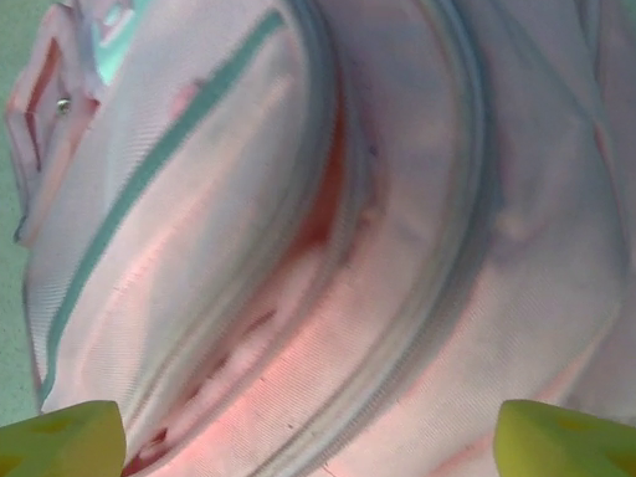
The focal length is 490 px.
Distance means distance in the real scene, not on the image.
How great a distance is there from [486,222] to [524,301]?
2.4 cm

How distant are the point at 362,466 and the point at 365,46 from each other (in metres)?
0.132

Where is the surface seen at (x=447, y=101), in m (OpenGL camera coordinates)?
(0.035, 0.037, -0.132)

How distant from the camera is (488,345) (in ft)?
0.446

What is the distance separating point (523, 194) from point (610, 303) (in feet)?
0.124

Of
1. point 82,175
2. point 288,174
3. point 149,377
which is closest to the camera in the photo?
point 288,174

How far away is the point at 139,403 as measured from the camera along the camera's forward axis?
0.519ft

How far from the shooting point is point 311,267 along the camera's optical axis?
13.9 cm

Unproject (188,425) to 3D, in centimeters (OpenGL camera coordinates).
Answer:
(-4.7, -6.7, -17.2)

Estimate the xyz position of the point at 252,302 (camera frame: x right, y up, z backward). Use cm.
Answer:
(-1.9, -1.9, -14.2)

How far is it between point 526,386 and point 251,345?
0.082 metres

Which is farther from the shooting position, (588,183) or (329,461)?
(329,461)

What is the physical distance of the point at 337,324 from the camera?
0.142 meters

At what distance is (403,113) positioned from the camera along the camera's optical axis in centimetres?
13.6

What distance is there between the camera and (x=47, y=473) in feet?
0.219

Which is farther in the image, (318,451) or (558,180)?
(318,451)

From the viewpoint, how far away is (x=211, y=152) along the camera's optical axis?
0.134 m

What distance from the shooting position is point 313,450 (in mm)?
158

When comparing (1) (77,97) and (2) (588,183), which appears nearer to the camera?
(2) (588,183)

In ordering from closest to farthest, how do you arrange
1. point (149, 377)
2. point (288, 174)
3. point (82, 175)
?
point (288, 174) → point (149, 377) → point (82, 175)

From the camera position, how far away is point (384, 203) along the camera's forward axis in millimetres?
134

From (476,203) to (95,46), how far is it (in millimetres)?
211
